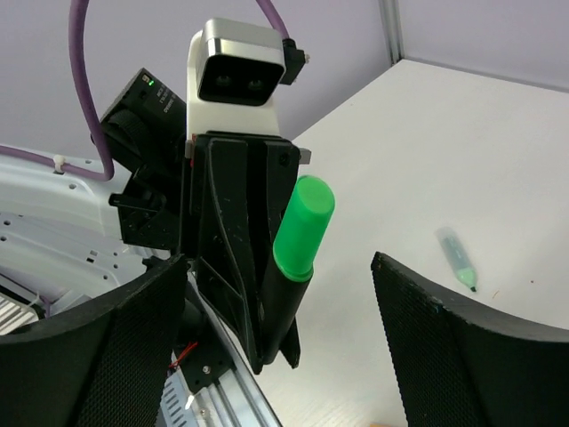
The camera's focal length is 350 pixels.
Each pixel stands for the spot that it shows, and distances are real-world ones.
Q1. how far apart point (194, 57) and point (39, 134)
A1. About 53.8 cm.

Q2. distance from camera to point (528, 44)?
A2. 64.2 cm.

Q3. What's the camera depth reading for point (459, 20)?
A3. It's roughly 72.1 cm from the lens.

